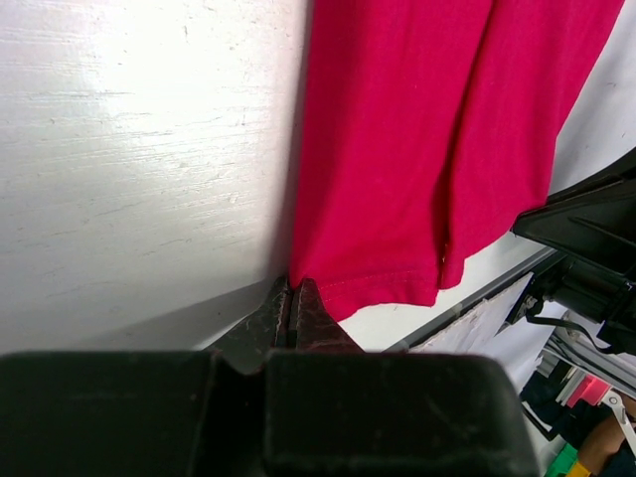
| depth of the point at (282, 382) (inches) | 1.3 |
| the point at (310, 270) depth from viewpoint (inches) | 5.8 |
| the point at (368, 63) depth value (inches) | 4.4 |
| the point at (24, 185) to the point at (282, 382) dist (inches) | 3.1 |
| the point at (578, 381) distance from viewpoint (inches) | 49.9 |
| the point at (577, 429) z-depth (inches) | 59.3 |
